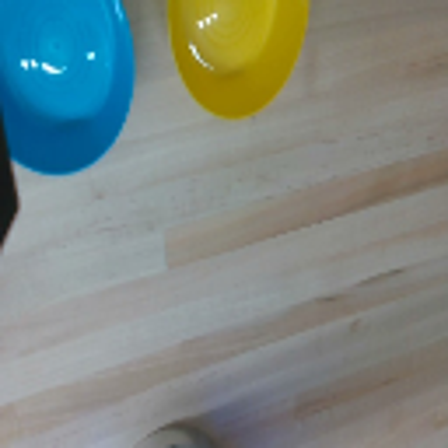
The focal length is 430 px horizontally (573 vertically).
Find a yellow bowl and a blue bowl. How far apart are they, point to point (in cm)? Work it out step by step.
Yellow bowl: at (236, 54), depth ≈ 39.6 cm
Blue bowl: at (61, 78), depth ≈ 36.4 cm
Gap in the image plane ≈ 14.9 cm
Depth gap = 39.6 - 36.4 = 3.2 cm
Total distance = sqrt(gap in the image plane^2 + depth gap^2) = sqrt(14.9^2 + 3.2^2) = 15.2 cm
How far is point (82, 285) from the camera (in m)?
0.435
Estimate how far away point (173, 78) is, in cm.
39.0
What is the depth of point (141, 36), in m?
0.371
